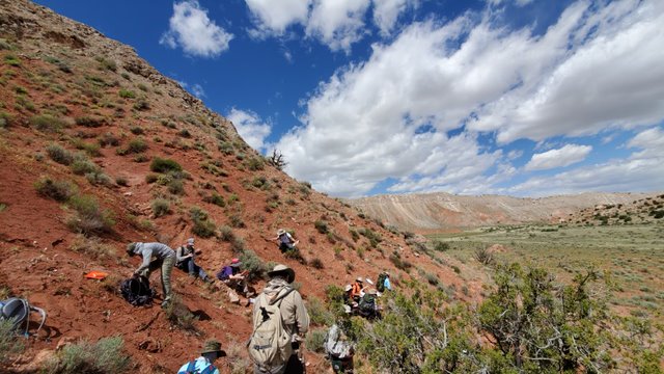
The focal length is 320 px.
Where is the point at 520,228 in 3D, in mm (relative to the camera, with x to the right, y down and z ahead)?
(43128, 9386, 72750)

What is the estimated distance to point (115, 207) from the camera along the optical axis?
9398 mm

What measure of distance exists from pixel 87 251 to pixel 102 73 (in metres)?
21.0

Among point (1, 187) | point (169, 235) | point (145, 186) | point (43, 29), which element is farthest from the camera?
point (43, 29)

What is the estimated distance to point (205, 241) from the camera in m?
10.4

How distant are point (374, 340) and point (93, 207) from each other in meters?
7.42

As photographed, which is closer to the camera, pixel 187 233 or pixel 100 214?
pixel 100 214

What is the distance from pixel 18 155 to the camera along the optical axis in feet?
29.4

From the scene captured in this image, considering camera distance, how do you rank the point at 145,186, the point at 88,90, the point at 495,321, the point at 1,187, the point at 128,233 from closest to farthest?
the point at 495,321 → the point at 1,187 → the point at 128,233 → the point at 145,186 → the point at 88,90

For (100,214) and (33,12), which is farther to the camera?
(33,12)

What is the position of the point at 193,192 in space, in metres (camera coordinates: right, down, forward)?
(-5.76, 0.24, 13.20)

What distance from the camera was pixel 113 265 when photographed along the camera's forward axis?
6484mm

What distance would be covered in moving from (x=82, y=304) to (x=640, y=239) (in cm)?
4735

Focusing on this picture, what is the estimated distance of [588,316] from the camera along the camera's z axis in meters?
3.80

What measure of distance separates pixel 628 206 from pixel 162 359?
8836cm

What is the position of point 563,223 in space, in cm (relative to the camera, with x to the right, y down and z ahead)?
(4969, 789, 6806)

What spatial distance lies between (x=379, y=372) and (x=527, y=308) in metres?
2.26

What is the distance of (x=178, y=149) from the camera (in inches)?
656

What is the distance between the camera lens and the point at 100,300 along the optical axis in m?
5.22

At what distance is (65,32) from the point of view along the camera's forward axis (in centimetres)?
2427

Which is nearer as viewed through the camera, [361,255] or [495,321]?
[495,321]

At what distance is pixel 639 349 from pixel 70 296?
7.35 m

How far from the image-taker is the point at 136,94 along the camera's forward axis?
2131cm
